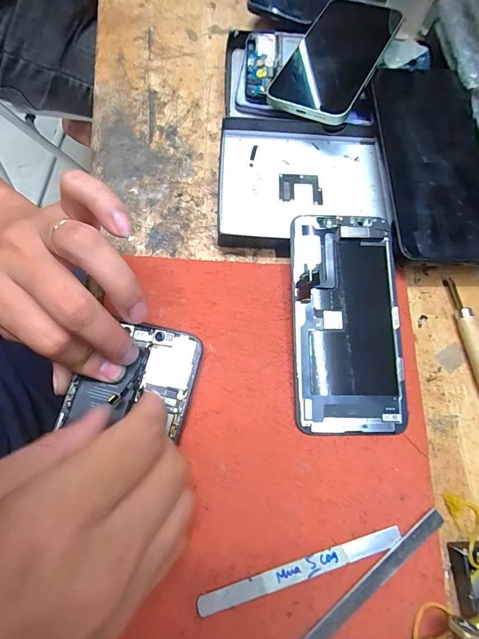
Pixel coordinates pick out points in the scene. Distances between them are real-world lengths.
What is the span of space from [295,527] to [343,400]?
76 mm

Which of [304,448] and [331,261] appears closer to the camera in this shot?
[304,448]

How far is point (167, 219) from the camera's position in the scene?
0.839 ft

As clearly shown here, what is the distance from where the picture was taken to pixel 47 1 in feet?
1.739

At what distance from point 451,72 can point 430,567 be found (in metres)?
0.340

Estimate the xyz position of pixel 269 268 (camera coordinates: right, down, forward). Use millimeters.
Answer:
(21, -35, 241)

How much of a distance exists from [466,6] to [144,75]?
0.258 meters

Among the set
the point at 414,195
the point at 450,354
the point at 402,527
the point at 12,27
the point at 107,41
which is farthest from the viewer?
the point at 12,27

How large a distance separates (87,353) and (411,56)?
1.124 ft

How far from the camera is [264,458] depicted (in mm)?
203

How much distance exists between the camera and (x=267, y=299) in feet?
0.769

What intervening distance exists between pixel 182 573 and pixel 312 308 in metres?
0.165

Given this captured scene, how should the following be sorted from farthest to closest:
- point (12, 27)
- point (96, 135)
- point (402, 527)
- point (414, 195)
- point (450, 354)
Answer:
point (12, 27), point (414, 195), point (96, 135), point (450, 354), point (402, 527)

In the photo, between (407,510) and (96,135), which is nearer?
(407,510)

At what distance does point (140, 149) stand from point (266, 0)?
0.543 feet

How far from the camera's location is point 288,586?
18.2cm

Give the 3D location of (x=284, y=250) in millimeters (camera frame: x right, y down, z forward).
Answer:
(32, -49, 246)

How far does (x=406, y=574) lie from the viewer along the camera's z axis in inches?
7.35

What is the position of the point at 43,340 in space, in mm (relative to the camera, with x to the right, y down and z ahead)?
(-98, 11, 174)

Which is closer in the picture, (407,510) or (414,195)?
(407,510)

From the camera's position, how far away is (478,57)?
25.6 cm

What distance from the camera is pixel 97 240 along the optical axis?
0.164 metres

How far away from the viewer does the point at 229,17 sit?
0.317 meters
